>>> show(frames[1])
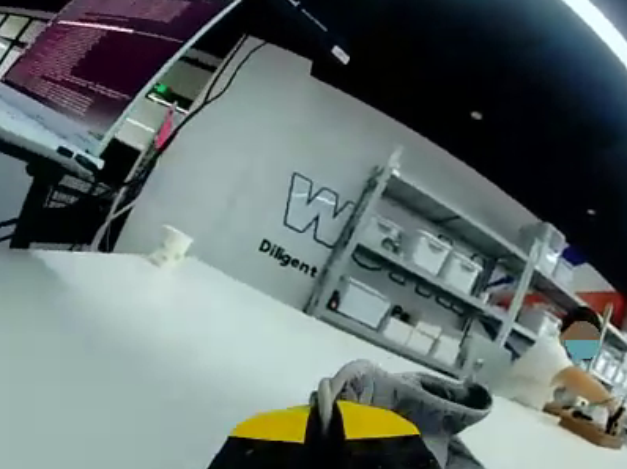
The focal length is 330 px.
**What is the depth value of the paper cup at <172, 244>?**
0.63 m

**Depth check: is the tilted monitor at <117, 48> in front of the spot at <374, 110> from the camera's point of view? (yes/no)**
yes

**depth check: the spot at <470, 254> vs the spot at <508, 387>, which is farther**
the spot at <470, 254>

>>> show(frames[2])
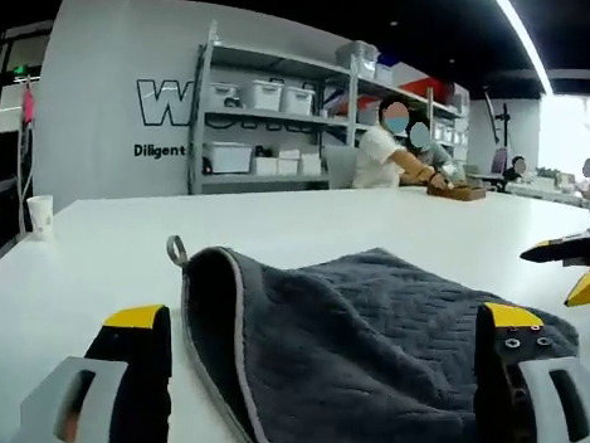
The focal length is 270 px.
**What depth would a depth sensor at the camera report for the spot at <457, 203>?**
1.04 m

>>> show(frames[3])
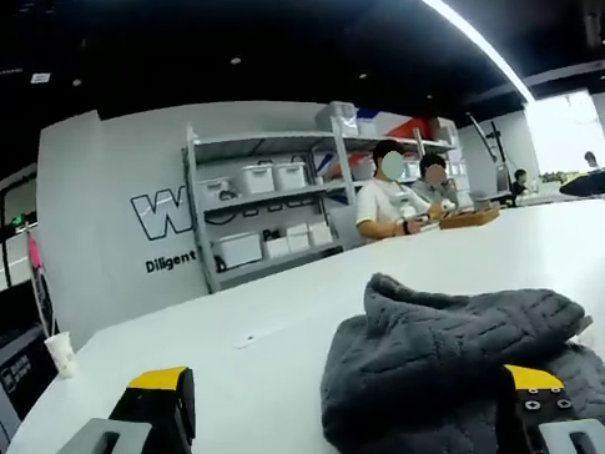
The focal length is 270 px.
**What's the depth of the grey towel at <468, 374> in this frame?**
0.11 m

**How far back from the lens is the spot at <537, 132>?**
3.75 m

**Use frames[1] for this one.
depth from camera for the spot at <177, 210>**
2.59 m

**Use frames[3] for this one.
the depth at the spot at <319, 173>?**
3.28 m

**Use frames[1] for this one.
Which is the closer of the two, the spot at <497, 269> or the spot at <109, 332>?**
the spot at <109, 332>

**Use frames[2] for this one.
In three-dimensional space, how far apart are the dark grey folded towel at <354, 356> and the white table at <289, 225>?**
0.46 m

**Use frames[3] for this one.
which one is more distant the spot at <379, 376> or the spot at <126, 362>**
the spot at <126, 362>

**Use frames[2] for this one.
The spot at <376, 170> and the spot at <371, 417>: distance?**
1.55 m

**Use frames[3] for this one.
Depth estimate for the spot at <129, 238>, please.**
2.14 m

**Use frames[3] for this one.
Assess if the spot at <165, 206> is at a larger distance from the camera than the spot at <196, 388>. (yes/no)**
yes

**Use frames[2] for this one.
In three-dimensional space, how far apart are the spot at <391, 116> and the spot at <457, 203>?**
0.82 m

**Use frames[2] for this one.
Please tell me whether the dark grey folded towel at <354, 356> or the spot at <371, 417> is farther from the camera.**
the dark grey folded towel at <354, 356>

